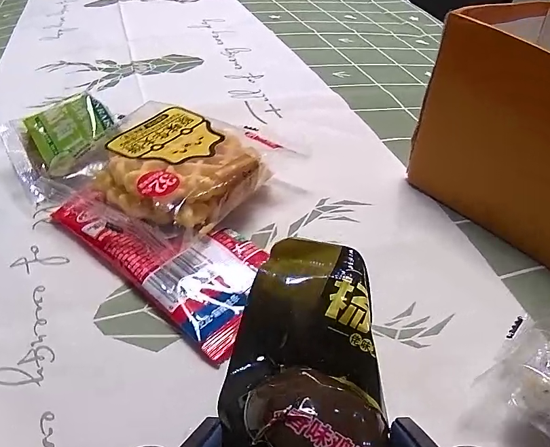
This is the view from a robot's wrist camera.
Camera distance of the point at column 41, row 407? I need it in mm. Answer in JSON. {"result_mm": 179}
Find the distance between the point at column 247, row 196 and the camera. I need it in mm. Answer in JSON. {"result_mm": 264}
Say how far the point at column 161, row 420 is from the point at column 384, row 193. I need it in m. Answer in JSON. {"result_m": 0.191}
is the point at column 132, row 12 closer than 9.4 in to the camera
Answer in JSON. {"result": false}
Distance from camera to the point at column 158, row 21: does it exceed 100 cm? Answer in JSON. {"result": false}
